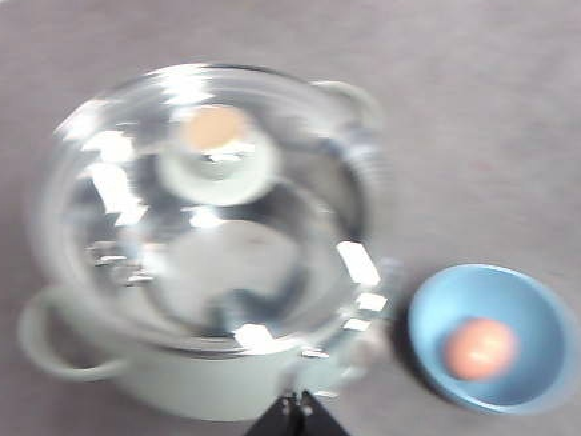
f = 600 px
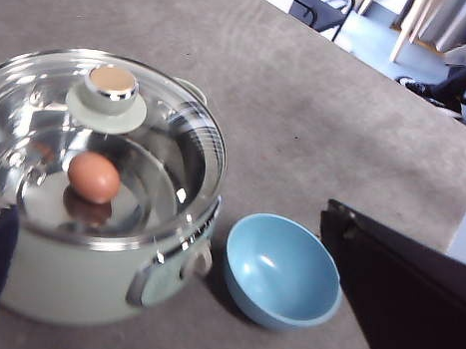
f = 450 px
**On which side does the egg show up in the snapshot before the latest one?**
right

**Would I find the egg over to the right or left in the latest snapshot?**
left

